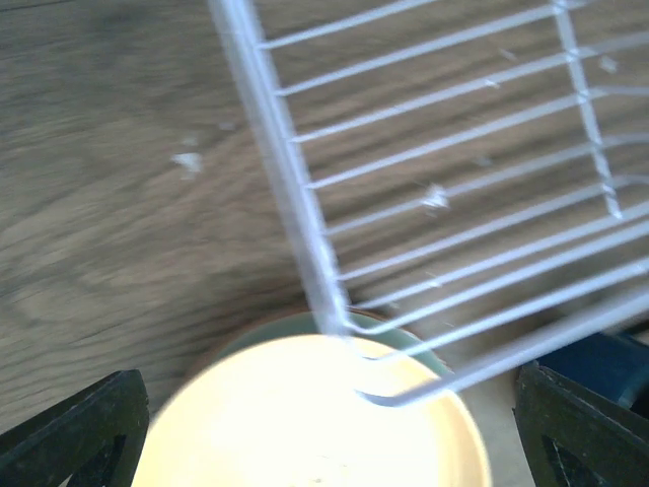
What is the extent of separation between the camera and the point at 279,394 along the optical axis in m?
0.221

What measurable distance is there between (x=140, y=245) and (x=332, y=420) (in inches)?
6.22

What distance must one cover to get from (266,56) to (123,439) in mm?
233

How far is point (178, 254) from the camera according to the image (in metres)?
0.250

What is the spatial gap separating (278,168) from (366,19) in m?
0.114

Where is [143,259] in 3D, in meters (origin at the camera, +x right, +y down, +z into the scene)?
(-0.116, 0.008, 0.248)

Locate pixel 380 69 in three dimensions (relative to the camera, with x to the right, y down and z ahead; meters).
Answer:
(0.034, -0.117, 0.261)

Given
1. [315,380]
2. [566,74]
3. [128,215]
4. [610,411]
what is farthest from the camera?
[566,74]

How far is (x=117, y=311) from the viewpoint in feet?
0.810

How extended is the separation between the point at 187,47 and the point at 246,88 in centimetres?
4.4

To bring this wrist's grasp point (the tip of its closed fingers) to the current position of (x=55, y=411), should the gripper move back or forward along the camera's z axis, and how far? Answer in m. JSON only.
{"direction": "back", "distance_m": 0.025}

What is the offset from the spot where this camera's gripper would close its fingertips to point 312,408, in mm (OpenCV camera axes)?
(-10, 57, 131)

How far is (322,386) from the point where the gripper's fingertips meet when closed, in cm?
13.2

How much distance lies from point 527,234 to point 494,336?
0.248 ft

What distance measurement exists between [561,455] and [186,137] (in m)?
0.243

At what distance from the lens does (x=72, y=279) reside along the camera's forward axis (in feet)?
0.796

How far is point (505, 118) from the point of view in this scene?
0.273 m

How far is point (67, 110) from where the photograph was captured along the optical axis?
23.8 cm

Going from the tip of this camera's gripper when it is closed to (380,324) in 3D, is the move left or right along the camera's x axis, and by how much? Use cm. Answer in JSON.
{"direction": "right", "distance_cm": 3.0}

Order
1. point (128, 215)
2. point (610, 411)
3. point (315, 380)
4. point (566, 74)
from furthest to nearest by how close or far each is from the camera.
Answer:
point (566, 74) > point (128, 215) > point (315, 380) > point (610, 411)

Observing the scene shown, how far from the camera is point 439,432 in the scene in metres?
0.229

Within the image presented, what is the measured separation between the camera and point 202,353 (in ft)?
0.837

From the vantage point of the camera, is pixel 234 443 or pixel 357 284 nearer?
pixel 234 443

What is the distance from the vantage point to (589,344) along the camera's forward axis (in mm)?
255

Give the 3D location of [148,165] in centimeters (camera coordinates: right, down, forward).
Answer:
(-11.2, -5.0, 24.6)

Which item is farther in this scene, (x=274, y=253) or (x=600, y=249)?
(x=600, y=249)
